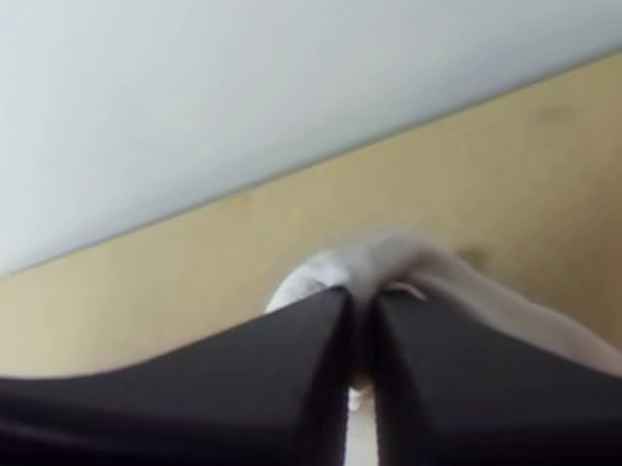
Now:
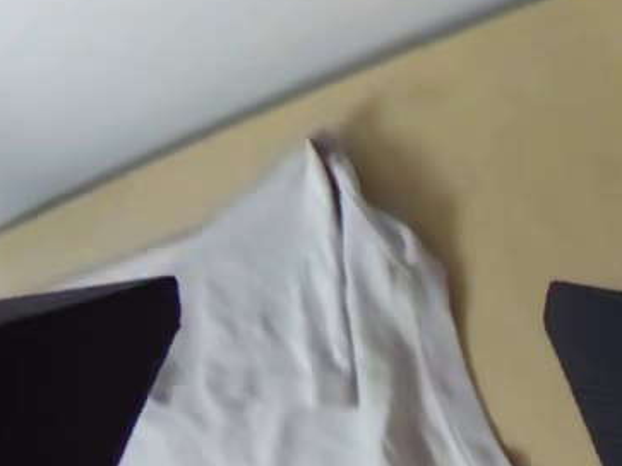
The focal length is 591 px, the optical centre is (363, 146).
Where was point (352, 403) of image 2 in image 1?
hidden
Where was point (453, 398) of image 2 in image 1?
hidden
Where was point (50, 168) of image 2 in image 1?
[187, 173]
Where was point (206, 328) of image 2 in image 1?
hidden
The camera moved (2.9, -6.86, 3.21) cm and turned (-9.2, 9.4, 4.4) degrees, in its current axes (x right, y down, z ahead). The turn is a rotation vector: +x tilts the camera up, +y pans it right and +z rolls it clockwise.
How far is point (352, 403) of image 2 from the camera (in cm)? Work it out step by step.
Match in image 1: hidden, so can't triangulate
Estimated depth ≈ 32.7 cm
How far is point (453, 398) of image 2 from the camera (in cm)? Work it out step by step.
Match in image 1: hidden, so can't triangulate
Estimated depth ≈ 30.5 cm
